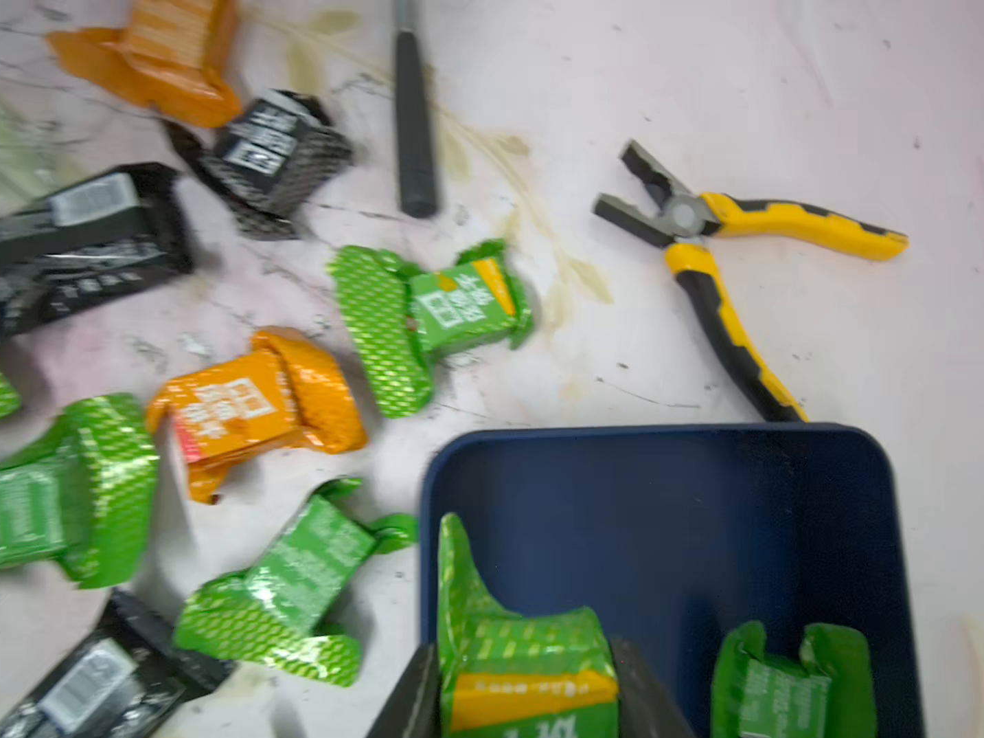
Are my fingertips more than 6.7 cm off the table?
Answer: yes
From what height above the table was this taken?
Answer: 21.4 cm
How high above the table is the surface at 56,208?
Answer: 1.9 cm
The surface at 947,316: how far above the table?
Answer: 0.0 cm
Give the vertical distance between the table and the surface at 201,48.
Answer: 1.7 cm
